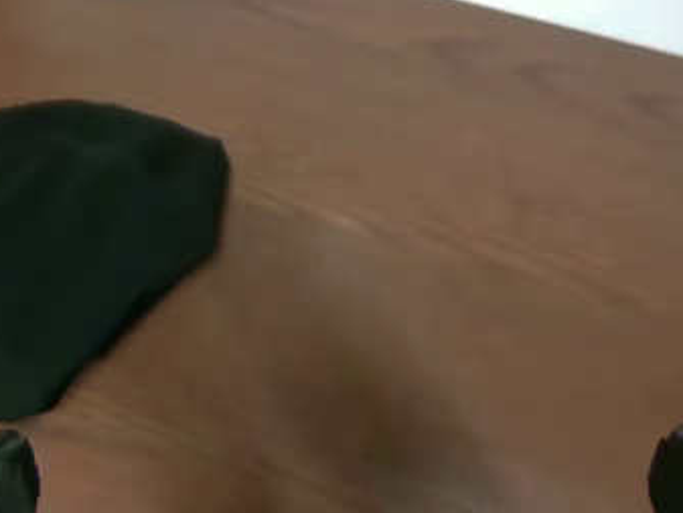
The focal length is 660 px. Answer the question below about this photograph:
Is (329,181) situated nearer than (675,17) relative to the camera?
Yes

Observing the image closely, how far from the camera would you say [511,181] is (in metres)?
0.504

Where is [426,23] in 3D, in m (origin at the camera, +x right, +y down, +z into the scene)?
(0.084, -0.229, 0.637)

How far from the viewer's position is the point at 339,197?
0.470 metres

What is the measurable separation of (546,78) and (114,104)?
1.245 feet

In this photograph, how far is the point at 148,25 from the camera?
57.9 cm

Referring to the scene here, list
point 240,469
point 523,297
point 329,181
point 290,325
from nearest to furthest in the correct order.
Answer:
point 240,469
point 290,325
point 523,297
point 329,181

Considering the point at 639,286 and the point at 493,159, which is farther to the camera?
the point at 493,159

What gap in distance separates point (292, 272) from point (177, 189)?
0.089 meters

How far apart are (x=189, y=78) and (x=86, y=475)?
328mm

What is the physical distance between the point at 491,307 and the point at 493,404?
6.9 cm

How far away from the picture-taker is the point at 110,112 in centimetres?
45.1

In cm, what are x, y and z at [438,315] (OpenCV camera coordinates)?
(6.1, 3.7, 41.6)

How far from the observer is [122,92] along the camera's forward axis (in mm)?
515

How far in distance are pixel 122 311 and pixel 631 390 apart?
0.303m

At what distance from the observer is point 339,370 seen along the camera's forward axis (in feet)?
1.259

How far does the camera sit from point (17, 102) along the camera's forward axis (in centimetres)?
49.4

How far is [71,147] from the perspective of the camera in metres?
0.401

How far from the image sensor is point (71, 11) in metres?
0.578

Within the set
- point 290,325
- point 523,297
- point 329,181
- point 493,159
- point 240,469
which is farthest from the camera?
point 493,159

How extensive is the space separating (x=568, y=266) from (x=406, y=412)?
0.168 m

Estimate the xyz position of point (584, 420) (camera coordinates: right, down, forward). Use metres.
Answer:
(0.141, 0.095, 0.382)

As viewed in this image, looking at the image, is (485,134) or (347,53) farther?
(347,53)
